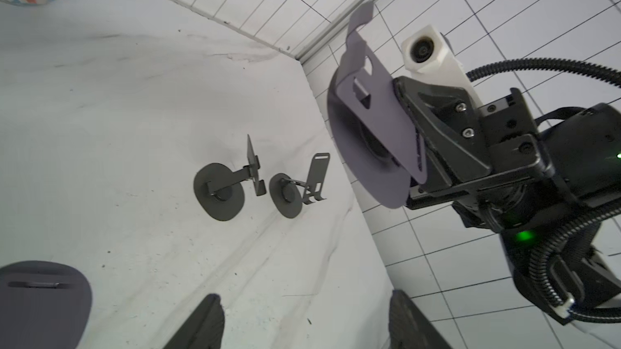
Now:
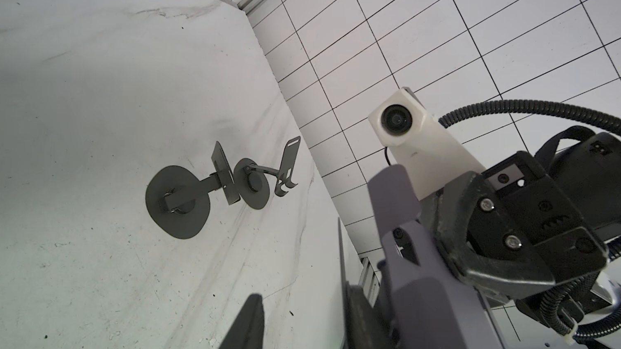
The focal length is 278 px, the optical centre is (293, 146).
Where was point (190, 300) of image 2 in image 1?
[214, 269]
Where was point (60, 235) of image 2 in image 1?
[132, 188]
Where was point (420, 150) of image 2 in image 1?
moved
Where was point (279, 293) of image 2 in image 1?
[299, 298]
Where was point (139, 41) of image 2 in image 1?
[208, 73]
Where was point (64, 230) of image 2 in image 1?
[135, 186]
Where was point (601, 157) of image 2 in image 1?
moved
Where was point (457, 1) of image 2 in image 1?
[496, 40]
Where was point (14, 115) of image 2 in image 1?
[121, 108]
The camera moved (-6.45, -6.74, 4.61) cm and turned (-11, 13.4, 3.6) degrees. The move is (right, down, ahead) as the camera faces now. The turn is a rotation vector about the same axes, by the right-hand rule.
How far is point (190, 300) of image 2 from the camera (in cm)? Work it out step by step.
Match in image 1: (214, 269)
Lens distortion: small, but non-square pixels can throw off triangulation
Estimated depth ~ 30.1 cm
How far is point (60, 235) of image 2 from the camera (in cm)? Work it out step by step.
Match in image 1: (132, 188)
Lens distortion: small
Without the rotation = (132, 188) rotated by (11, -13.4, -3.6) degrees = (35, 151)
Disparity in y = 151 - 235 = -84 px
Pixels from centre = 151 - 146 = 5 px
Depth = (focal length * move down - pixels from centre * move ahead) / disparity = (278 * (-6.74) - 5 * 4.61) / (-84) = (-1873.72 - 23.05) / (-84) = -1896.77 / (-84) = 22.6 cm
